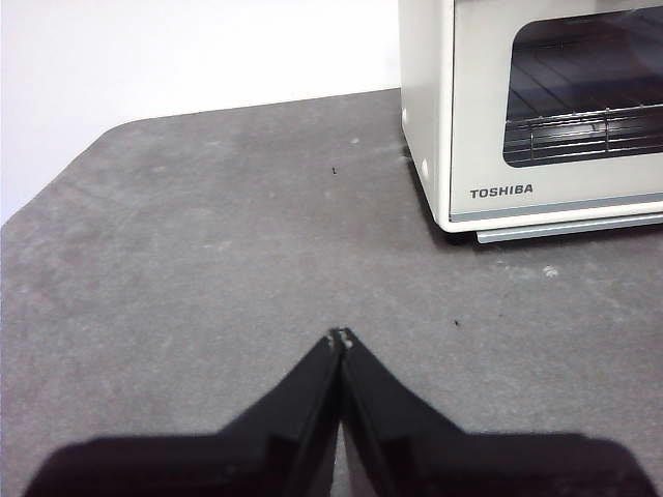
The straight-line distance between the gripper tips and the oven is 234 millimeters.
